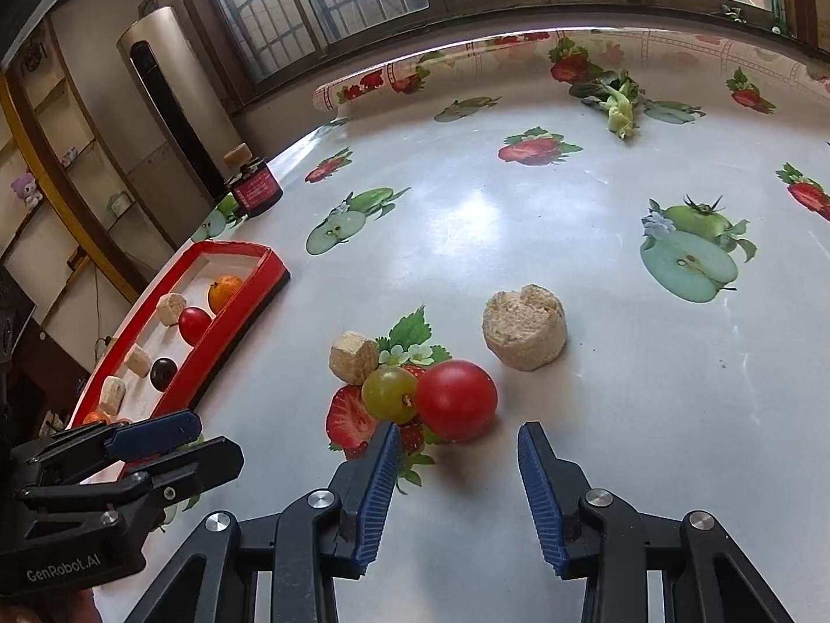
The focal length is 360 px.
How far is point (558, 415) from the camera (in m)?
0.141
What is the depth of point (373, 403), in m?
0.148
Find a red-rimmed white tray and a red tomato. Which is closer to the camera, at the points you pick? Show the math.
Red-rimmed white tray: pixel (206, 261), depth ≈ 34.6 cm
Red tomato: pixel (455, 395), depth ≈ 13.2 cm
Depths: 13.2 < 34.6
Closer: red tomato
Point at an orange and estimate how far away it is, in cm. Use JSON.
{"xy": [222, 287], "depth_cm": 23.3}
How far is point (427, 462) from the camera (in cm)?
14.4
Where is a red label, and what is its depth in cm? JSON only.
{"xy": [261, 185], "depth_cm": 36.4}
